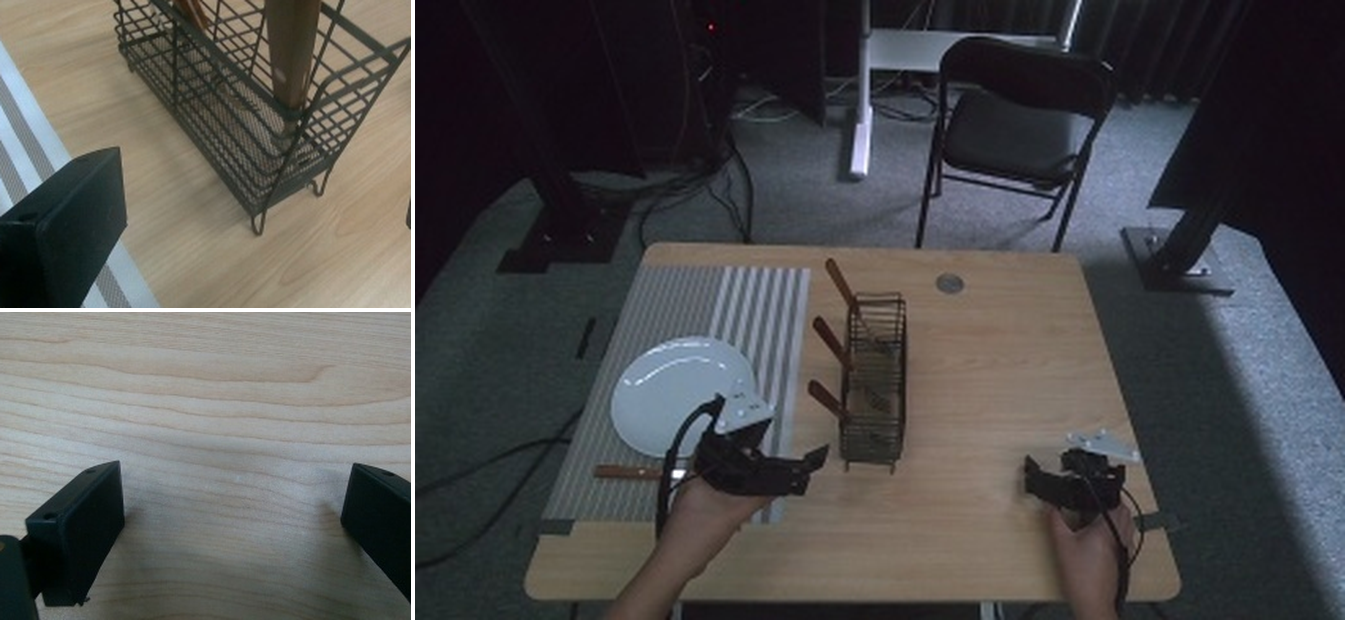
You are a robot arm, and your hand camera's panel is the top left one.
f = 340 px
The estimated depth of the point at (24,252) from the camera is 6.5 cm.
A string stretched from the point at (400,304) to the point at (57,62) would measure 35.4 cm.
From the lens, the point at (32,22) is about 37.1 cm away.
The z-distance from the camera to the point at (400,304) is 22.3 cm.
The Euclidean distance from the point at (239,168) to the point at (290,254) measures 7.5 cm.
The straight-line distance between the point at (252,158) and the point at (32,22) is 27.6 cm.
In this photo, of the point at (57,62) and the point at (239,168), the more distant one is the point at (57,62).
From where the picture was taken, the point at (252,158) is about 27.1 cm away.
